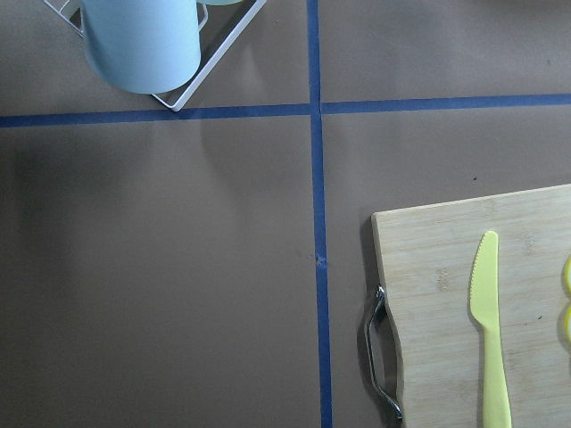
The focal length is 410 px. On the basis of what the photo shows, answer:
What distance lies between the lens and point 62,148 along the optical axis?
0.36 meters

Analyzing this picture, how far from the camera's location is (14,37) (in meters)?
0.37

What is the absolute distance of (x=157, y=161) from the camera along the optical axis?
0.36 m

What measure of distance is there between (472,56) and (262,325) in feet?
0.98

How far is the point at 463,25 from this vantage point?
14.33 inches

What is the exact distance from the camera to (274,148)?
365 mm

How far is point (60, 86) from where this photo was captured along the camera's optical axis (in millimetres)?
367

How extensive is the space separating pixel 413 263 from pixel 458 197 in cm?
7.2

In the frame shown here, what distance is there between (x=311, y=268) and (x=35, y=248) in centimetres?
24.3

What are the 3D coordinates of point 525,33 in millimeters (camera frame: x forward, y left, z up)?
(363, -210, 161)

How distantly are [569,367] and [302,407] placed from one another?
229mm

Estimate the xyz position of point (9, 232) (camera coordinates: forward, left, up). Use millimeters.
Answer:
(363, 243, -14)

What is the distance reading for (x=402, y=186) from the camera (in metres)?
0.36

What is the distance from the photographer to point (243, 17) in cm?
35.3

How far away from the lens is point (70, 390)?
1.189 feet

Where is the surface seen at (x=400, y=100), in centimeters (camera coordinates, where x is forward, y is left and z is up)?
(36.4, -10.0, 10.2)

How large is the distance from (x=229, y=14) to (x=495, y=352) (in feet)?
1.21

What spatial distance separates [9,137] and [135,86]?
17.7cm
